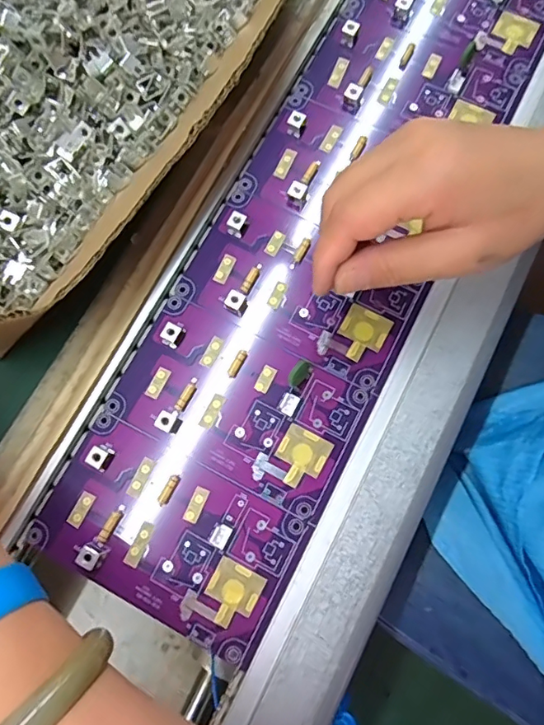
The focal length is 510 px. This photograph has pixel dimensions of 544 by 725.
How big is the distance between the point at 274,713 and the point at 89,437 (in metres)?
0.178

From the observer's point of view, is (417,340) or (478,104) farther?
(478,104)

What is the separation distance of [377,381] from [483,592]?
0.221 meters

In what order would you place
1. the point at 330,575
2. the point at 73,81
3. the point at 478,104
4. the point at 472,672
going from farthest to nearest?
the point at 472,672 > the point at 478,104 > the point at 73,81 > the point at 330,575

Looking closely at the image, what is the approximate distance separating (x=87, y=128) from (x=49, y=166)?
33 millimetres

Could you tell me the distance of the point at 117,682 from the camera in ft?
0.710

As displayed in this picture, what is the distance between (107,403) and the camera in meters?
0.311

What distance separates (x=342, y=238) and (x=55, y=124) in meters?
0.198

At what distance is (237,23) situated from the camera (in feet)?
1.029

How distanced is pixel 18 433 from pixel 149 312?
3.99 inches

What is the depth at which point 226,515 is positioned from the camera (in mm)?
292

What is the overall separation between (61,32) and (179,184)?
0.103 m

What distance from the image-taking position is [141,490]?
0.976ft

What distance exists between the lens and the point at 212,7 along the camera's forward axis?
316 millimetres

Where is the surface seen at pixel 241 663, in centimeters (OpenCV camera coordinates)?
(-1.6, 16.1, 27.6)

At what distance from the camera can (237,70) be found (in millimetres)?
290

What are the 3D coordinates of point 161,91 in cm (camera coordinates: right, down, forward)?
(-6.7, -16.7, 30.8)

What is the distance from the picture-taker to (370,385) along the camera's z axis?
0.999 feet

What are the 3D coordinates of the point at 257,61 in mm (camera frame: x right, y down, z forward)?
(-9, -205, 339)

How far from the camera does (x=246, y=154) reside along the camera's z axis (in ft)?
1.125

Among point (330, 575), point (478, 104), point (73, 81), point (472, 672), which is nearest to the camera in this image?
point (330, 575)

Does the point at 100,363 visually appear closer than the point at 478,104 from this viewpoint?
Yes

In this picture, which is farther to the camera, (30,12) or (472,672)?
(472,672)
